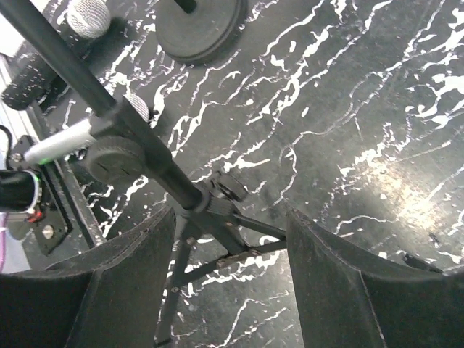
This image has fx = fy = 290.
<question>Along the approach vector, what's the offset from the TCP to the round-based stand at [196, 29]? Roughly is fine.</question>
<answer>Roughly 25 centimeters.</answer>
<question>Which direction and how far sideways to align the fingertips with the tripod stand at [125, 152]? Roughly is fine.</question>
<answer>That's 4 centimeters to the left.</answer>
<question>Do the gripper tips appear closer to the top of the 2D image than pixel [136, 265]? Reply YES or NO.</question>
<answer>YES.</answer>
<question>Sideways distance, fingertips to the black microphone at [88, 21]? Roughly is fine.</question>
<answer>Looks like 19 centimeters to the left.</answer>
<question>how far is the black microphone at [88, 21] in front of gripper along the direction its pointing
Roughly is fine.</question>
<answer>Roughly 31 centimeters ahead of the tips.</answer>
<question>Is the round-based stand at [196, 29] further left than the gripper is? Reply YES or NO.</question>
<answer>YES.</answer>
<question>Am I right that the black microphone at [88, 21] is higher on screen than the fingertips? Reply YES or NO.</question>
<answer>YES.</answer>
